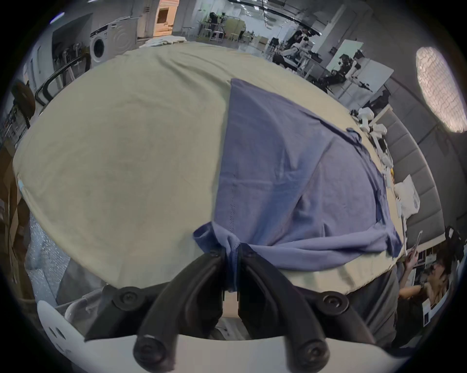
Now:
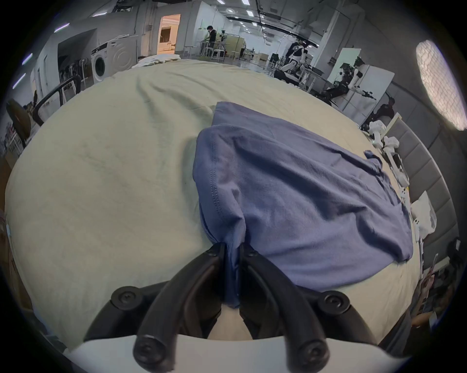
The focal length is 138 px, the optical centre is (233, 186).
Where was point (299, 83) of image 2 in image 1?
[297, 69]
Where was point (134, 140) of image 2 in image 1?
[179, 95]
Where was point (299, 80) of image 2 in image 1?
[298, 66]
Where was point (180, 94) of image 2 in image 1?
[202, 71]
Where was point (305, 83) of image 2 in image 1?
[303, 69]
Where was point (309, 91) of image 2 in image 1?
[306, 77]
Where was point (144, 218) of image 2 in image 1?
[199, 130]
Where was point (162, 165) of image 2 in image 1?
[204, 108]
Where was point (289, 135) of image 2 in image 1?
[280, 103]
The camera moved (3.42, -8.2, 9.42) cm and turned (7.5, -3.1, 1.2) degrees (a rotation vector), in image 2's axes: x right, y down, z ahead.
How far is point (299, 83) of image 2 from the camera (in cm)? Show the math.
Same point in image 1: (297, 69)
Lens distortion: too large to triangulate
Estimated depth ≈ 271.7 cm
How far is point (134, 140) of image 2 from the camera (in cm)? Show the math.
Same point in image 1: (179, 95)
Lens distortion: too large to triangulate
Estimated depth ≈ 14.1 cm
